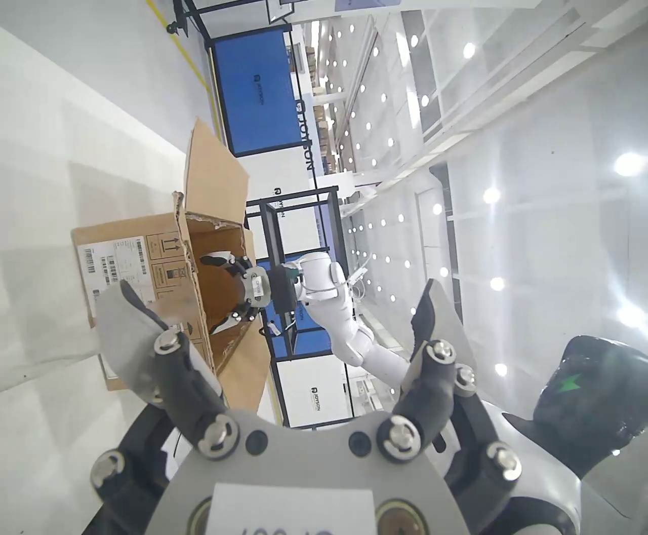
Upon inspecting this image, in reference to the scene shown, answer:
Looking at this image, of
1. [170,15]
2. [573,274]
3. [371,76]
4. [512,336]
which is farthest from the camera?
[371,76]

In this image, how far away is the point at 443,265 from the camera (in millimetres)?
5218

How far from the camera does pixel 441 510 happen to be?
46mm

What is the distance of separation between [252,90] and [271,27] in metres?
0.86

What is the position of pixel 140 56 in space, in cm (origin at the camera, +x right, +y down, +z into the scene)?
(-118.5, -151.4, 156.3)

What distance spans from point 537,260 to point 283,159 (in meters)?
4.22

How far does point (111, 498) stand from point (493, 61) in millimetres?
5428

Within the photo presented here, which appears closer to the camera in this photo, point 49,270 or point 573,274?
point 49,270

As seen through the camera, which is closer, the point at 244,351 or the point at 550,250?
the point at 244,351

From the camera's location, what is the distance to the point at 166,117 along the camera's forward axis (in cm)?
185.7

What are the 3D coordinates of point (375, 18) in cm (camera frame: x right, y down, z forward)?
(115.1, -439.1, 391.2)

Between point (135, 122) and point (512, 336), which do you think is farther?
point (512, 336)

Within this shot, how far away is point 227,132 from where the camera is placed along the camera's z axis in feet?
10.12

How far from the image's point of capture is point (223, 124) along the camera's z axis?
3.08m

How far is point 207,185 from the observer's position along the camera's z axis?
350 mm

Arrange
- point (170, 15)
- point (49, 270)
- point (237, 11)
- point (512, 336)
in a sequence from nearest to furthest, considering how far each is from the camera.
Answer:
point (49, 270) < point (170, 15) < point (237, 11) < point (512, 336)

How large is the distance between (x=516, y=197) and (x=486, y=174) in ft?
2.26

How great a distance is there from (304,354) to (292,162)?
2584 mm

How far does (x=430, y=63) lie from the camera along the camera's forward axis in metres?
4.10

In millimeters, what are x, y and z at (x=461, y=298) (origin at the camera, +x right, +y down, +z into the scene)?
(3192, 549, 5014)

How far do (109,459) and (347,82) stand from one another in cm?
698.5

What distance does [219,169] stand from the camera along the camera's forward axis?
1.279 feet

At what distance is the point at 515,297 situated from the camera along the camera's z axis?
4036mm
